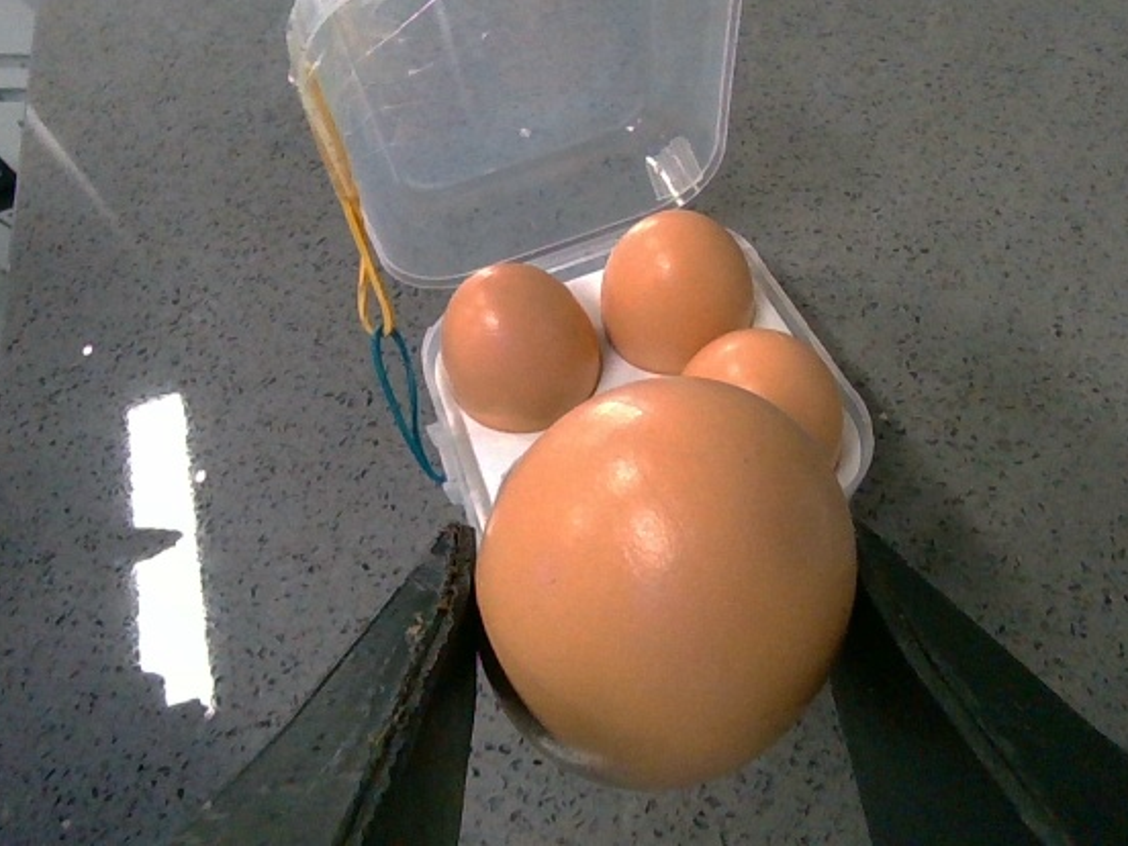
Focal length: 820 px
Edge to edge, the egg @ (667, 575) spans 1.6 inches.
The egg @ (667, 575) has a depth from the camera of 3.0 inches.
